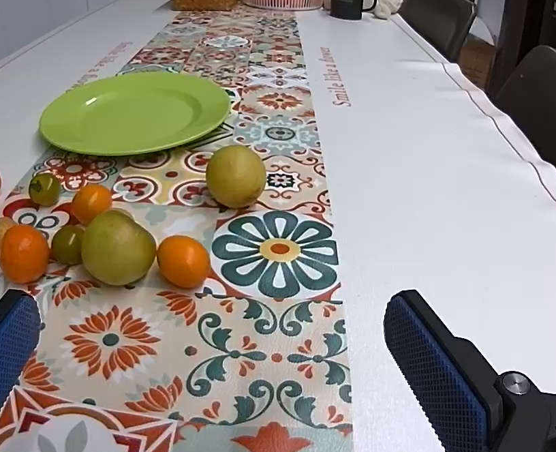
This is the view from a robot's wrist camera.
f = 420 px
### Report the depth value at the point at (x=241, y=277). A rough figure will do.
about 28 centimeters

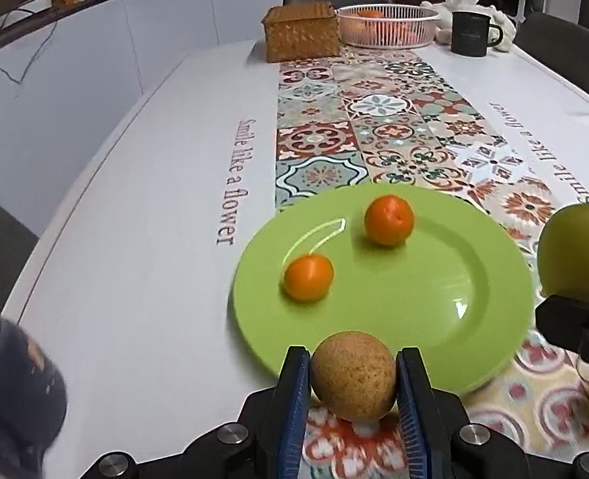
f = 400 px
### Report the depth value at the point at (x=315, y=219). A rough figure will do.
about 34 centimeters

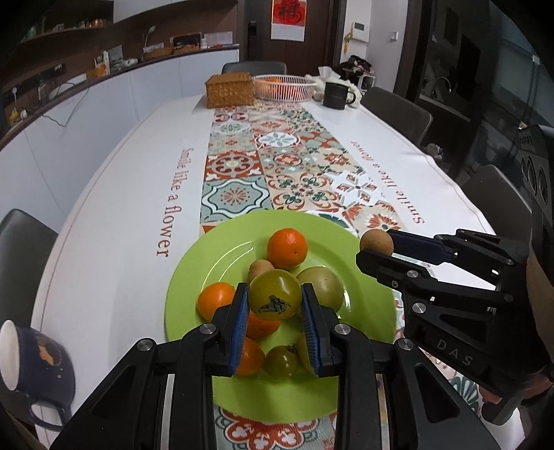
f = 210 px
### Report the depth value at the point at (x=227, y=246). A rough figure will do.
about 22 centimeters

